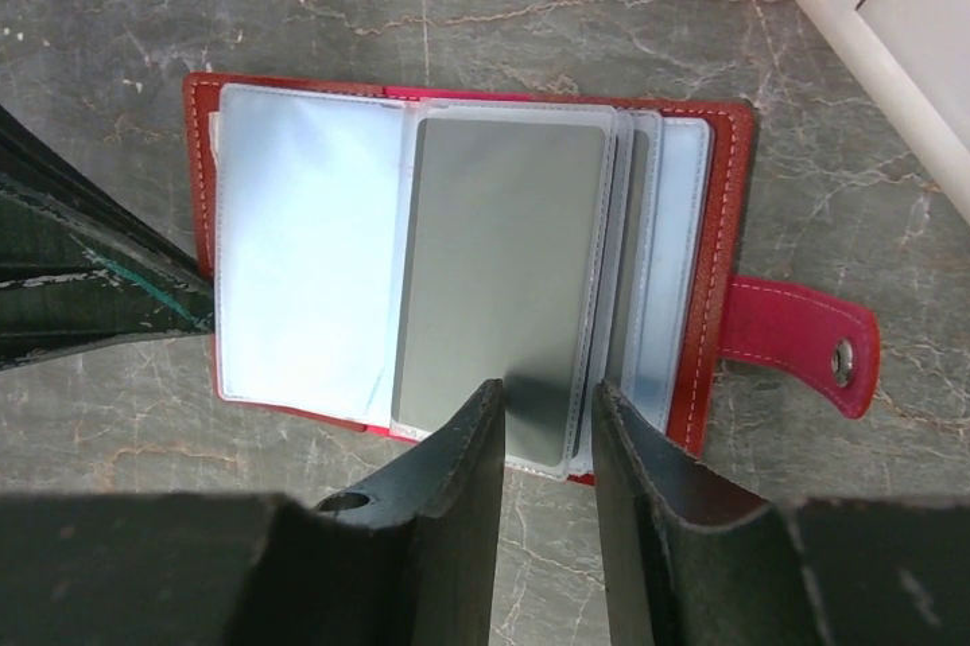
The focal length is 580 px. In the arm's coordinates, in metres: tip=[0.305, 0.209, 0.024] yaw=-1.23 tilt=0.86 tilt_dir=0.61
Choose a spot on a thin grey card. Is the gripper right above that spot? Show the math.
Thin grey card: pixel (504, 255)
Where the gripper would land: (547, 390)
Error right in the picture ≈ -0.011 m
Error up in the picture ≈ 0.034 m
Picture right, in the arm's axes = (cos(yaw), sin(yaw)) = (cos(-1.23), sin(-1.23)) = (0.334, -0.942)
Picture up, in the arm's axes = (-sin(yaw), cos(yaw)) = (0.942, 0.334)
Move = error right × picture right + error up × picture up = -0.011 × (0.334, -0.942) + 0.034 × (0.942, 0.334) = (0.028, 0.022) m
New position = tip + move = (0.305, 0.209) + (0.028, 0.022) = (0.333, 0.231) m
Length of the move = √(0.028² + 0.022²) = 0.036 m
Lined up (within 0.02 m)? 0.036 ≥ 0.02, so no
